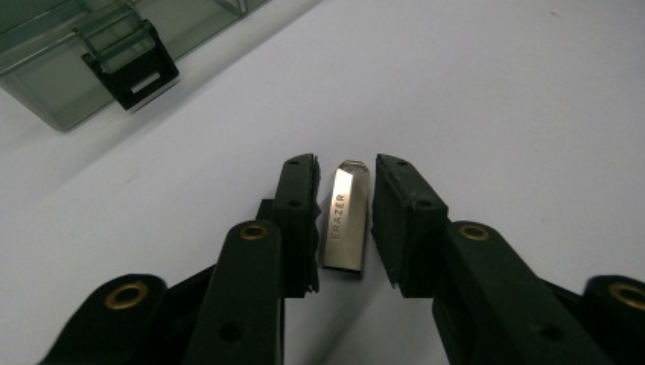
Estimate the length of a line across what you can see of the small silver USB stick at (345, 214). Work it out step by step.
Physical size: about 1.2 cm
Edges: (328, 213), (367, 217)
Apparent size = sqrt((367 - 328)^2 + (217 - 213)^2) = 39 px
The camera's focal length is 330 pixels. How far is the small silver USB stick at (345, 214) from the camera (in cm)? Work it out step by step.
Depth = focal length * physical size / apparent size = 330 * 1.2 / 39 = 10.2 cm
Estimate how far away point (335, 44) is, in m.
0.15
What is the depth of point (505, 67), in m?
0.14
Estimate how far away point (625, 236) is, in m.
0.11
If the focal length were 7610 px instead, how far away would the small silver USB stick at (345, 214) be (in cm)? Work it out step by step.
Depth = focal length * physical size / apparent size = 7610 * 1.2 / 39 = 234.2 cm
